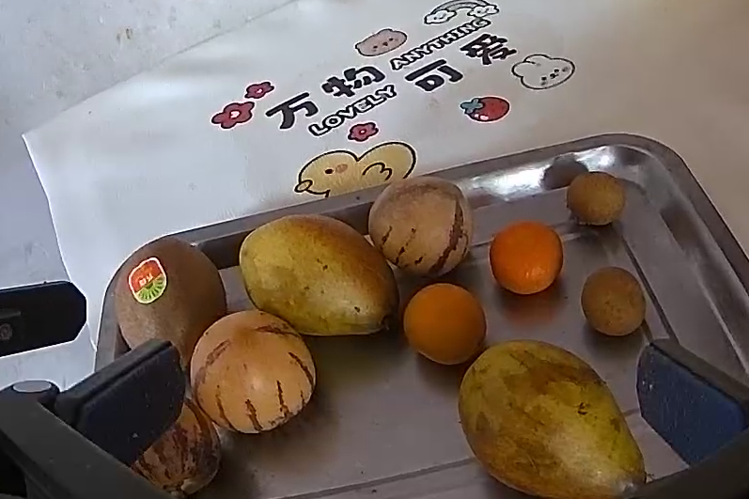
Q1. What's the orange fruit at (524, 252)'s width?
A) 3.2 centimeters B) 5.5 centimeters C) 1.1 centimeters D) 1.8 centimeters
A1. A)

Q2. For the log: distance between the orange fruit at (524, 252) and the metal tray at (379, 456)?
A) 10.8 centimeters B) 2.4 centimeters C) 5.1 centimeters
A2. A)

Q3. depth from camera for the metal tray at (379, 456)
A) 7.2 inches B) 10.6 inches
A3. B)

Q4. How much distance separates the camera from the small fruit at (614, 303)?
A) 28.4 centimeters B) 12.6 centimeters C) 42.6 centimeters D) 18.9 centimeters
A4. A)

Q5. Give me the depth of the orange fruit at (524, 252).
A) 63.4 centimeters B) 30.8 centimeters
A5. B)

